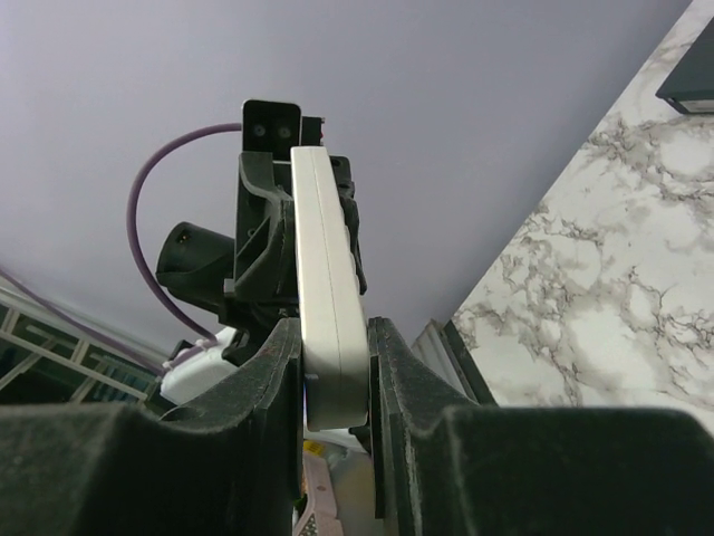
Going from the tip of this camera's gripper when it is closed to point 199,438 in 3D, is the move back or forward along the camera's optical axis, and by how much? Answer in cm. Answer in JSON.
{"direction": "back", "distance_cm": 10.2}

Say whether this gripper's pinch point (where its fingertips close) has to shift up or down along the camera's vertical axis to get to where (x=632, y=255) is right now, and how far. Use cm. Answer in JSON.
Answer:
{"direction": "up", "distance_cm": 3.6}

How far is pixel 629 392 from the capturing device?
0.390 meters

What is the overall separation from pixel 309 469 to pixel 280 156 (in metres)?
0.689

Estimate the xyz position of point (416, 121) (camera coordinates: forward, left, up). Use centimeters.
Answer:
(66.8, -8.7, 22.8)

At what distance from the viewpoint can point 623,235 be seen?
490 mm

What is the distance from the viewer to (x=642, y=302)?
0.425m

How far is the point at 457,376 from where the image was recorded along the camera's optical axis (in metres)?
0.645

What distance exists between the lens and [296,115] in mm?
314

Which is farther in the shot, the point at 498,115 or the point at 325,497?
the point at 325,497

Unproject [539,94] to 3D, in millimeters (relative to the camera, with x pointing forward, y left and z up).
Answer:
(662, -273, 268)

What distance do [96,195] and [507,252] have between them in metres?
0.649

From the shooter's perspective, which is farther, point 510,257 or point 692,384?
point 510,257

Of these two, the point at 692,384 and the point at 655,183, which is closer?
the point at 692,384

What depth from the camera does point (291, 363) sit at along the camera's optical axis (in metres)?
0.104

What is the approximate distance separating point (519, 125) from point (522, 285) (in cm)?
25.5

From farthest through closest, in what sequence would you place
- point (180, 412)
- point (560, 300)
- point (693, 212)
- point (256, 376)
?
point (560, 300)
point (693, 212)
point (256, 376)
point (180, 412)

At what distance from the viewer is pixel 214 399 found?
80mm

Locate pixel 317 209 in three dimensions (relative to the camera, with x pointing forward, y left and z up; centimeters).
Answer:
(16.9, 1.6, 2.3)

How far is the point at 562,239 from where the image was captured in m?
0.582

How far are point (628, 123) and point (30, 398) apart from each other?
9.121 feet

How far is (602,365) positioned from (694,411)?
0.319 feet

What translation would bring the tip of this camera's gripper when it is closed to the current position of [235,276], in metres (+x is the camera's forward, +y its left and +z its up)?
(0.102, 0.065, 0.016)

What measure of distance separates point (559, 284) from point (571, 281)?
0.018 meters

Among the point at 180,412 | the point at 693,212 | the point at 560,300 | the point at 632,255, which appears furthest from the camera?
the point at 560,300

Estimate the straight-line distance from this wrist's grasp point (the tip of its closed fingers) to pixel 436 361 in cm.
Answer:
60.0

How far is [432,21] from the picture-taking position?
61.9 centimetres
